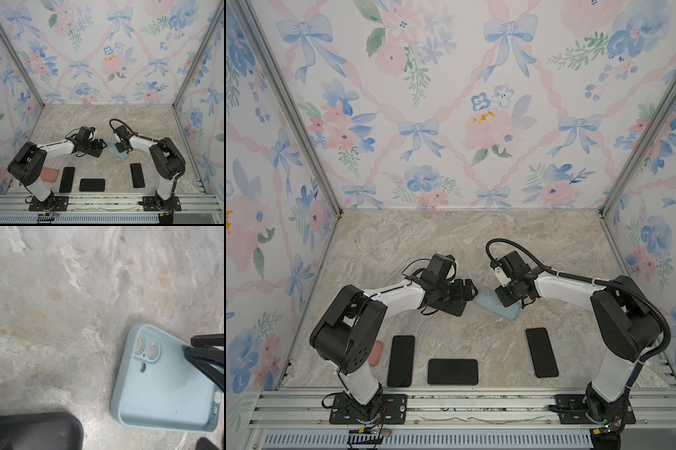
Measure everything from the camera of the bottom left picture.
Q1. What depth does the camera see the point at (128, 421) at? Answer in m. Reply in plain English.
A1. From the lens, the point at (128, 421) is about 0.158 metres away.

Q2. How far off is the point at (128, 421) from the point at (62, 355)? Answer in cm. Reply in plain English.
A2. In the real scene, the point at (62, 355) and the point at (128, 421) are separated by 7.5 centimetres, point to point.

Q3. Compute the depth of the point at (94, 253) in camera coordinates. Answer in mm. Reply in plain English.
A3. The point at (94, 253) has a depth from the camera of 139 millimetres.

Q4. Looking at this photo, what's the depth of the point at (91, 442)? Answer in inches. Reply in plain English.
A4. From the viewpoint of this photo, the point at (91, 442) is 5.5 inches away.

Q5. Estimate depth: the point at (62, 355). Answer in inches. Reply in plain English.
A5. The point at (62, 355) lies at roughly 5.0 inches from the camera.

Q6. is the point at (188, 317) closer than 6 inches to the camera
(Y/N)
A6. N

